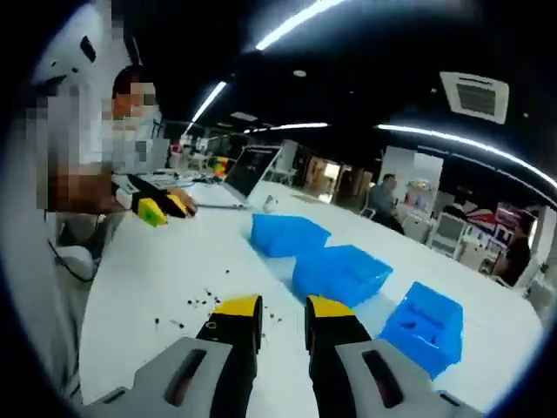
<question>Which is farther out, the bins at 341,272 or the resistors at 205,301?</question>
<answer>bins</answer>
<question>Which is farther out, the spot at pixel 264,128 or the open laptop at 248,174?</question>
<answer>spot at pixel 264,128</answer>
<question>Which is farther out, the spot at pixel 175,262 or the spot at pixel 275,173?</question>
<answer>spot at pixel 275,173</answer>
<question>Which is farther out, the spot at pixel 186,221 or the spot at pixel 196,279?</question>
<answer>spot at pixel 186,221</answer>
